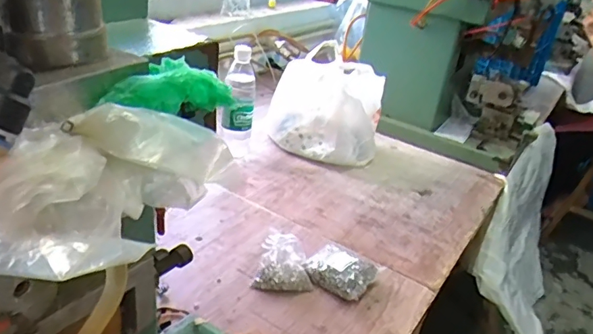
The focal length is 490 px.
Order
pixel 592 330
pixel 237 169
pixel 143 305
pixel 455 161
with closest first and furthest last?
pixel 143 305 → pixel 237 169 → pixel 455 161 → pixel 592 330

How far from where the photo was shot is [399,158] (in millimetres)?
1118

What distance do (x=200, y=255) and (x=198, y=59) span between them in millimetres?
442

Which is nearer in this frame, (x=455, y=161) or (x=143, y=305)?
(x=143, y=305)

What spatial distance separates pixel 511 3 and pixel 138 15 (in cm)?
81.9

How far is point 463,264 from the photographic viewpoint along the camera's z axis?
112.1 cm

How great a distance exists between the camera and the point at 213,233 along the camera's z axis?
0.80 meters

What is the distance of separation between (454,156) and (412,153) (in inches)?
4.20

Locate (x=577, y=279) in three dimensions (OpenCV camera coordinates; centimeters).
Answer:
(124.2, 49.7, 218.1)

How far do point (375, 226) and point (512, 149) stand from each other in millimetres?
466

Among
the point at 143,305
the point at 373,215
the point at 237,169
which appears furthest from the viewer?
the point at 237,169

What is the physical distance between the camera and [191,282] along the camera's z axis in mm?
689

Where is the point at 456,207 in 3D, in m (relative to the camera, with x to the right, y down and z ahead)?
(0.312, 0.080, 0.966)

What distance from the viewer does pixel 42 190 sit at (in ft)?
0.48

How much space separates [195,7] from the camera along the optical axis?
1.34m

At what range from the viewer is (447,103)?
3.806 ft

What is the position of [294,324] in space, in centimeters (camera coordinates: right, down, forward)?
(-0.3, 20.7, 64.9)

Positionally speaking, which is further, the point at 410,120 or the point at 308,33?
the point at 308,33

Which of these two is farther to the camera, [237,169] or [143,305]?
[237,169]

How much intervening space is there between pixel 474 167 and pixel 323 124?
0.39 m

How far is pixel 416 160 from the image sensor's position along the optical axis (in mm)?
1133

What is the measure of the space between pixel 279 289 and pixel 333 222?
8.22 inches

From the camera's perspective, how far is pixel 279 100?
1092 mm
